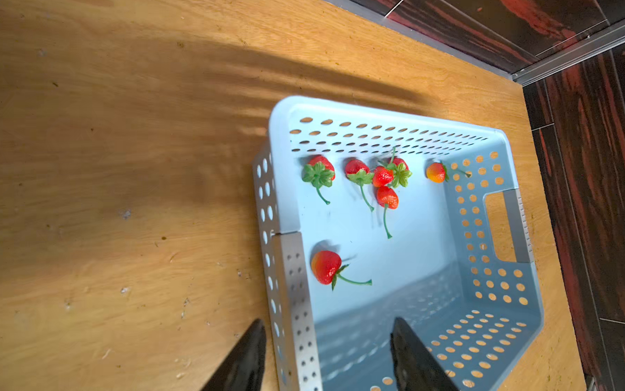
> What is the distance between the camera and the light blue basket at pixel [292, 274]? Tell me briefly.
The camera is separated from the light blue basket at pixel [292, 274] by 111 millimetres.
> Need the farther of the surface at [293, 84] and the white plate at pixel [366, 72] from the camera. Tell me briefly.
No white plate in view, so I can't say.
